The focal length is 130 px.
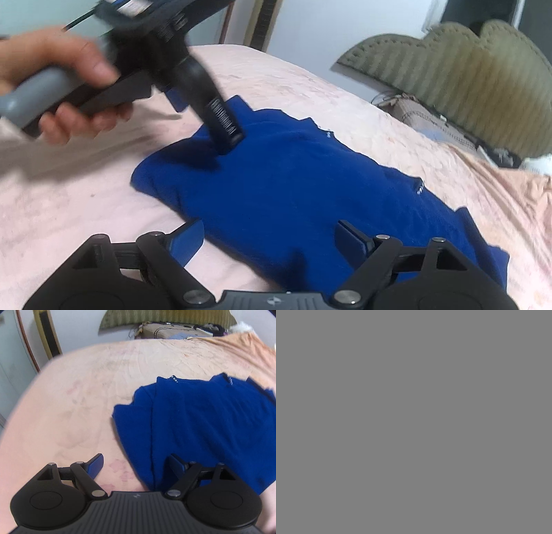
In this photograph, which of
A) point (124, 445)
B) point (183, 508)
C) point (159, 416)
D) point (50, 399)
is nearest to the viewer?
point (183, 508)

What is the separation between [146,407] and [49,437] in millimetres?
183

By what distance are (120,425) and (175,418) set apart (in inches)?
3.30

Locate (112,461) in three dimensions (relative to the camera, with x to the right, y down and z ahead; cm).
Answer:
(-3.3, 5.2, 17.1)

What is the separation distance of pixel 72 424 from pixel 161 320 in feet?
4.597

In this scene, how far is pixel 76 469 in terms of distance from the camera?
0.085m

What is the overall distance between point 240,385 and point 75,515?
0.413 meters

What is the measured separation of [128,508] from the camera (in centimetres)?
4.9

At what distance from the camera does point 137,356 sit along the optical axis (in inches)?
14.52

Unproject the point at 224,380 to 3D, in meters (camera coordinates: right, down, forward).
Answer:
(0.234, -0.117, 0.274)

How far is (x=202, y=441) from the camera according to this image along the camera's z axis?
0.545 ft

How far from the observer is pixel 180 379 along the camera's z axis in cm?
27.4

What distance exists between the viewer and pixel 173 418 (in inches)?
7.68

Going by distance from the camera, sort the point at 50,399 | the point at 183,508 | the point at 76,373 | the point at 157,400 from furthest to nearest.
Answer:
1. the point at 76,373
2. the point at 50,399
3. the point at 157,400
4. the point at 183,508

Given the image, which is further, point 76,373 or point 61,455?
point 76,373

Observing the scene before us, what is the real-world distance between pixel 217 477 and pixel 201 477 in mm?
20

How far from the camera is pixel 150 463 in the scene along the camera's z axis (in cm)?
15.4

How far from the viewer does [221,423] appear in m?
0.178

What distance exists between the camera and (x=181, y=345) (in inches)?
17.50

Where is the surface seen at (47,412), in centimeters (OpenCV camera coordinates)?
(-20.1, -2.7, 24.0)

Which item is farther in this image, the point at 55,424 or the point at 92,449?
the point at 55,424

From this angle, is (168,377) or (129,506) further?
(168,377)

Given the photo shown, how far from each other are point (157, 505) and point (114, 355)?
43.8 cm
